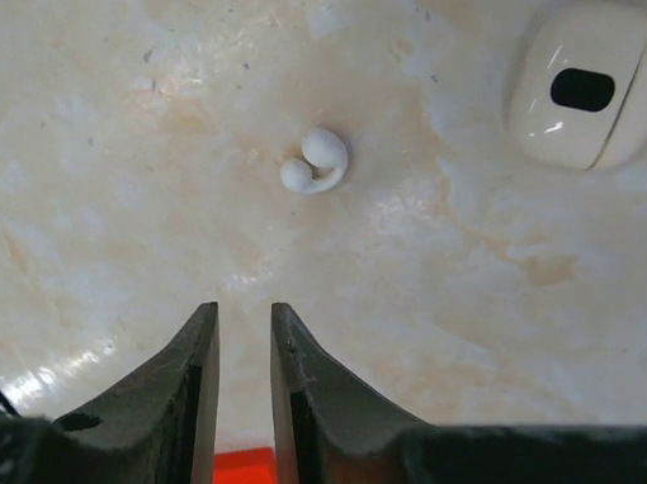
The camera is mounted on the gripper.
[INFO] the white earbud seen at [325, 153] depth estimate: 8.3 inches
[INFO] L/R of the white earbud seen at [325, 153] w.r.t. gripper: right
[INFO] the white charging case seen at [601, 56] offset left or right of the jaws: right: 4.4 inches
[INFO] TCP advance needed to reach the white charging case seen at [601, 56]: 2.9 inches
